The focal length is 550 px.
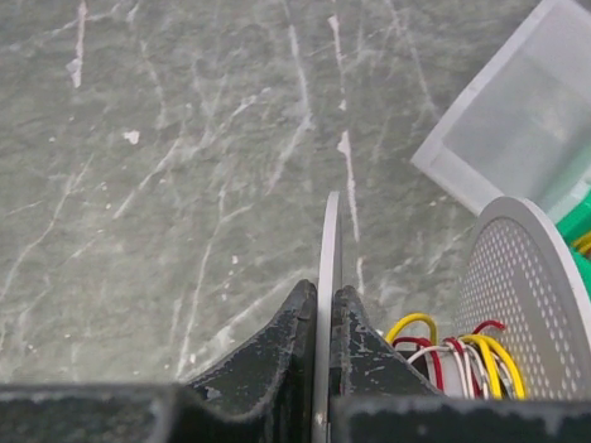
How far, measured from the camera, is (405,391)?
0.077m

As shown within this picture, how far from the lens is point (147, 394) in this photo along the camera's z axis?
0.120ft

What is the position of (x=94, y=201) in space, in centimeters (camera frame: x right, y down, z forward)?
(-16.1, -1.6, 45.8)

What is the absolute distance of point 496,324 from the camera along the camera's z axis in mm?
174

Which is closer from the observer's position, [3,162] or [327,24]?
[3,162]

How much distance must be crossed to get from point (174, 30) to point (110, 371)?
29.4cm

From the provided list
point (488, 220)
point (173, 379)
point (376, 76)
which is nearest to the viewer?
point (488, 220)

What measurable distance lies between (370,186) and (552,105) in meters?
0.193

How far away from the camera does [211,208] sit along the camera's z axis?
0.459 metres

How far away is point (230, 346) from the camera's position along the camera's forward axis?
0.432 metres

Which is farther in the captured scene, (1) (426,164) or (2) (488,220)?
(1) (426,164)

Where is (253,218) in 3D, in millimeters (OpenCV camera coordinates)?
(-33, -2, 457)

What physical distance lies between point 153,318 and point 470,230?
0.270 meters

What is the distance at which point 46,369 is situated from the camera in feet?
1.395

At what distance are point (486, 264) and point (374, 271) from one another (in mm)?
263

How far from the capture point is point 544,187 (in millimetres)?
470

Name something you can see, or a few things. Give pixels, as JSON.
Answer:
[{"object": "clear bin", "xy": [532, 114]}]

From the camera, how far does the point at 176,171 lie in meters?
0.466
